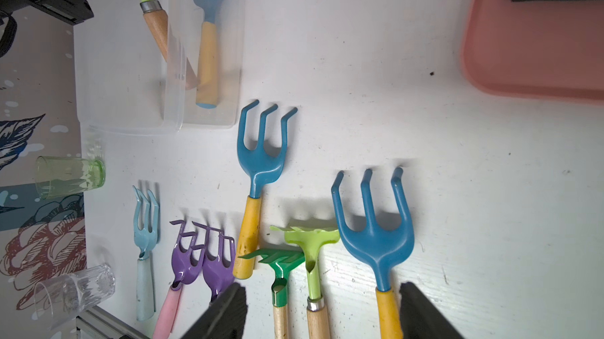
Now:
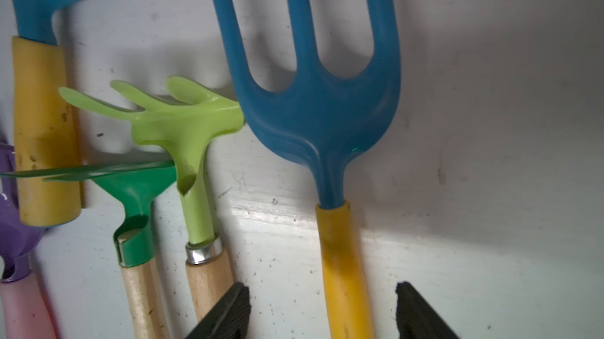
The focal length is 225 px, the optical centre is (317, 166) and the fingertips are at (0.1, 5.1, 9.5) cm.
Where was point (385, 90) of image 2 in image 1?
[407, 238]
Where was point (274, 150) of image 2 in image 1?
[355, 256]
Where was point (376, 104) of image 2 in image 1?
[404, 243]
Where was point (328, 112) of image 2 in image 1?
[380, 245]
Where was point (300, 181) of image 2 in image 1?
[367, 271]
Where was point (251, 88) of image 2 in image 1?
[345, 228]
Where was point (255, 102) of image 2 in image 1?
[347, 234]
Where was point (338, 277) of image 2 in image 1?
[389, 332]
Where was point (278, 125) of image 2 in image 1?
[358, 247]
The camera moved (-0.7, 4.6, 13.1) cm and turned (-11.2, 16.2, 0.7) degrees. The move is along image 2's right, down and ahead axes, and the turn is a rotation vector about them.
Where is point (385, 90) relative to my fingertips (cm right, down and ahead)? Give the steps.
Same point in image 1: (407, 238)
Lens distortion: small, but non-square pixels can throw off triangulation
Depth by eye ≈ 9.5 cm
Right of the camera ≈ 2.9 cm
Down from the camera ≈ -3.0 cm
From the fingertips = (right, down, depth) - fingertips = (2.9, -3.0, 9.5) - (0.1, 5.1, 9.5) = (2.8, -8.1, 0.0) cm
Between the fingers? no
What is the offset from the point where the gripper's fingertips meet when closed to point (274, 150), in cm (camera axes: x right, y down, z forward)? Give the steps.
Same point in image 1: (355, 256)
Lens distortion: small, but non-square pixels can throw off triangulation
Depth by eye ≈ 10.8 cm
Right of the camera = (x - centre x) × depth / focal length = (274 - 317) × 10.8 / 225 = -2.1 cm
Down from the camera = (y - centre y) × depth / focal length = (150 - 166) × 10.8 / 225 = -0.8 cm
From the fingertips = (right, down, depth) - fingertips = (-2.1, -0.8, 10.8) - (0.1, 5.1, 9.5) = (-2.2, -5.9, 1.3) cm
Between the fingers? no
